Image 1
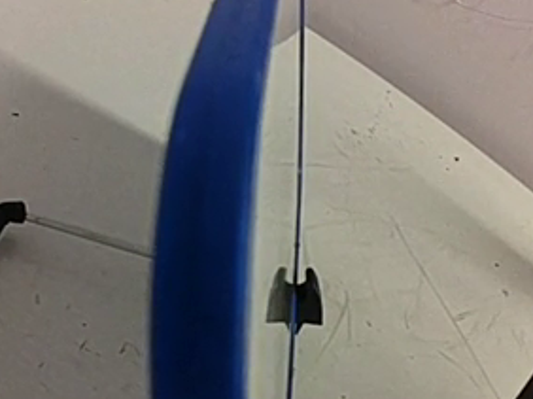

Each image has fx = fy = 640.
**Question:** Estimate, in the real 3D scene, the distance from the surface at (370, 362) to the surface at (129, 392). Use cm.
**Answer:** 14.5

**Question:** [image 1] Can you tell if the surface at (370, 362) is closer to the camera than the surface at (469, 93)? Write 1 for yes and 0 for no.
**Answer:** 1

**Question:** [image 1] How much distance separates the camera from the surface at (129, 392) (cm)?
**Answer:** 26.1

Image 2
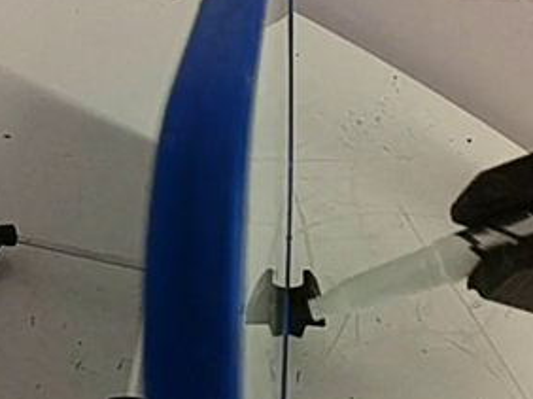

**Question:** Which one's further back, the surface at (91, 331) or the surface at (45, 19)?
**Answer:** surface at (45, 19)

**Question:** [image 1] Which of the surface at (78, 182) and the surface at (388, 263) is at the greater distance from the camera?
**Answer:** surface at (388, 263)

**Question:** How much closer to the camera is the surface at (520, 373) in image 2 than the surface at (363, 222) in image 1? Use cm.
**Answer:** 7.2

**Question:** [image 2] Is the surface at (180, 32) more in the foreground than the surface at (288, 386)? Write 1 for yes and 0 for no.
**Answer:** 0

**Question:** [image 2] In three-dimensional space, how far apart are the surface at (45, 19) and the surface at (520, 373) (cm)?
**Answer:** 42.8

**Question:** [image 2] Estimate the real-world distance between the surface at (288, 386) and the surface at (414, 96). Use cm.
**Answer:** 39.4

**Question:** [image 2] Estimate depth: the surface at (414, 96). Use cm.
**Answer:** 61.8

